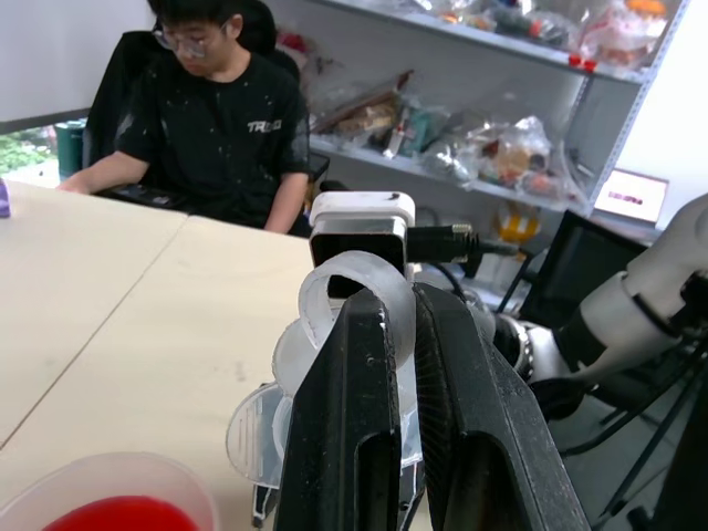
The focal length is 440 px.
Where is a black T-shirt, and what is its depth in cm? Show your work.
Location: (222, 143)
Edges: (150, 68), (282, 176)
Apparent size = √((282 - 150)² + (176 - 68)²) = 171 px
Physical size ≈ 39.5 cm
Distance = focal length × physical size / apparent size = 440 × 39.5 / 171 = 101.6 cm
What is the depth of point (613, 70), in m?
1.32
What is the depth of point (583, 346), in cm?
32.6
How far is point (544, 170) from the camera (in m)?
1.53
